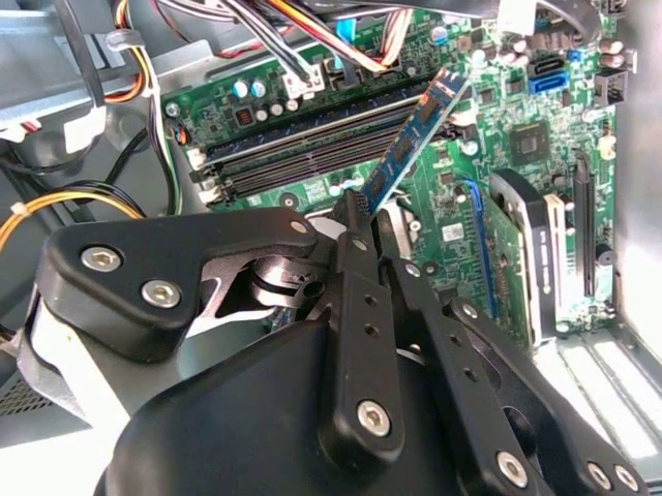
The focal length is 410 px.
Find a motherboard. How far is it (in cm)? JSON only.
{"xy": [502, 209], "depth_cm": 21.7}
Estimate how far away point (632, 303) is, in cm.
27.4
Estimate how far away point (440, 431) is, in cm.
7.9
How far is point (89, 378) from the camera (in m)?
0.070
